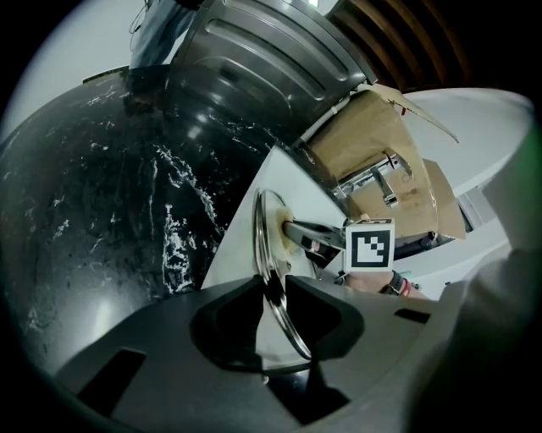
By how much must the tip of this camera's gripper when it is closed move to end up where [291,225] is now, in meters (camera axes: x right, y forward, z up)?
(0.031, 0.130, 0.033)

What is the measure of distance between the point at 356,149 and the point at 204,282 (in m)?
0.413

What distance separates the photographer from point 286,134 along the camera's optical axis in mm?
246

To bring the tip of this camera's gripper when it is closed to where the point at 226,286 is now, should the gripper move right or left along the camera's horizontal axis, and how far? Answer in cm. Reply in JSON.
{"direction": "left", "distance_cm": 3.8}

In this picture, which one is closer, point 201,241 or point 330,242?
point 201,241

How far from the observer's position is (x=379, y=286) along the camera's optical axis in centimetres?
15.1

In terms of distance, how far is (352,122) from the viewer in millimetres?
284

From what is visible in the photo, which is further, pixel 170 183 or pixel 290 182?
pixel 290 182

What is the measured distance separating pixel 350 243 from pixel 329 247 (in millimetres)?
37

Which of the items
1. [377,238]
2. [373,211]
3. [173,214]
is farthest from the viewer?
[373,211]

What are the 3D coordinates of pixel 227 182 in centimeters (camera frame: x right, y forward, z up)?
(-3.8, 10.5, 2.8)

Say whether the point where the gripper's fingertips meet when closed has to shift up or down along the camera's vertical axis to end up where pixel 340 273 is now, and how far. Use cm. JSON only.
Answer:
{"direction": "down", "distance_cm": 3.4}

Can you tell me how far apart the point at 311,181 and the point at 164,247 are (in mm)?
284

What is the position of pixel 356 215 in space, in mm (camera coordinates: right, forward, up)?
(262, 353, -2)

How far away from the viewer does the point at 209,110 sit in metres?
0.128

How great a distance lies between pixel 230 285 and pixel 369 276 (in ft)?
0.676

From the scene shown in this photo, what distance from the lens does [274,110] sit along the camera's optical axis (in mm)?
351

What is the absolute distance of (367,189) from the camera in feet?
1.134

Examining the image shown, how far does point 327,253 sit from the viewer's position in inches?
7.42

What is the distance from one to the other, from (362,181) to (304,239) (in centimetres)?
22.7

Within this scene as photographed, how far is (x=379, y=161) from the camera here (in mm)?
235

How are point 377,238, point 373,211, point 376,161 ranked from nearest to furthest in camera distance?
1. point 377,238
2. point 376,161
3. point 373,211

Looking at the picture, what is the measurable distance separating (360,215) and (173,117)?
513 millimetres

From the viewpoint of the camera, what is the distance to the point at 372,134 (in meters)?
0.243

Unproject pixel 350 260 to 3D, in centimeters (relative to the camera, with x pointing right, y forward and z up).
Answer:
(10.6, 15.1, -6.1)

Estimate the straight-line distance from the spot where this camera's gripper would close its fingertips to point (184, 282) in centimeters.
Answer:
7.8

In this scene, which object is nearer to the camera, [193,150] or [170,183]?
[170,183]
